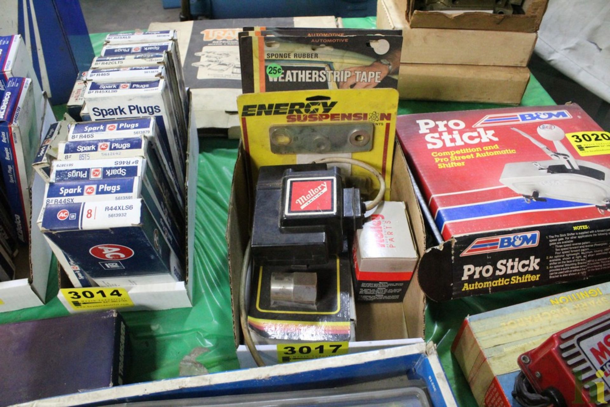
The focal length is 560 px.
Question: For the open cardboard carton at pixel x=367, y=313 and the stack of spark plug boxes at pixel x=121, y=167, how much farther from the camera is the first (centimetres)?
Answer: 9.5

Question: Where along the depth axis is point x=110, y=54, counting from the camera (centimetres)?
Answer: 59.5

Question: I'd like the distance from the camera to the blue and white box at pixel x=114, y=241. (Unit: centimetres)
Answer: 47.7

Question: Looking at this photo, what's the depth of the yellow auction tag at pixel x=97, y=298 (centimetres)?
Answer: 54.3

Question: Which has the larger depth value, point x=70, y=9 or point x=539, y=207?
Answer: point x=70, y=9

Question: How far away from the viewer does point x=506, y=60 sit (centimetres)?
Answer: 75.0

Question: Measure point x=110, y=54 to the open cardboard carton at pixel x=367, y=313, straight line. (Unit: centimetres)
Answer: 38.7

